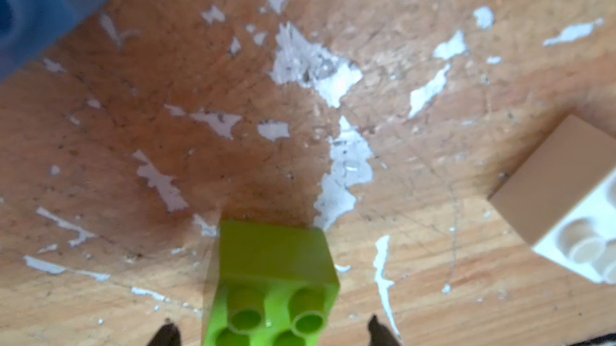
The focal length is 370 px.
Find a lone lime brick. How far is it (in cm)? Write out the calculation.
Location: (270, 293)
Edge pixels: (214, 294), (332, 307)
Apparent size = √((332 - 214)² + (307 - 294)²) = 119 px
True size ≈ 3.0 cm
Distance from the camera = focal length · true size / apparent size = 370 · 3.0 / 119 = 9.3 cm
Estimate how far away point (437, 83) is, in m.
0.09
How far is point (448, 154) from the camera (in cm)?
10.3
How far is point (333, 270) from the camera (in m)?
0.10
